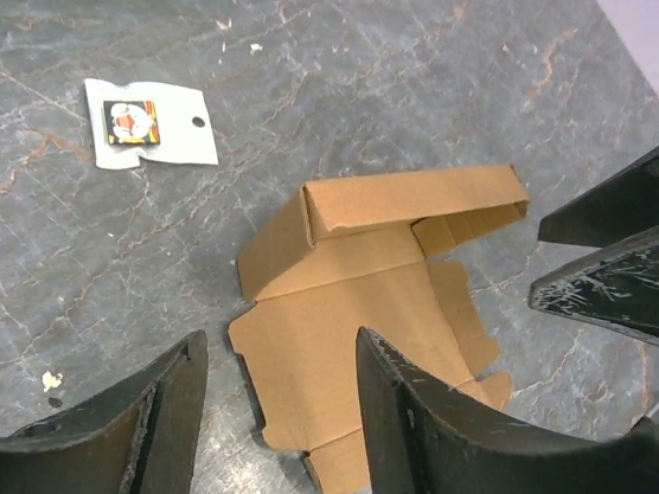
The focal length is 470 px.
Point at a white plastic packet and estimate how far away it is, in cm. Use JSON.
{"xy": [149, 121], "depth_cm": 24.5}
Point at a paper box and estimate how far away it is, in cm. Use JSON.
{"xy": [336, 264], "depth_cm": 27.4}
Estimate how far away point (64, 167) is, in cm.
22.9
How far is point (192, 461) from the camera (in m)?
0.127
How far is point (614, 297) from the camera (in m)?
0.183
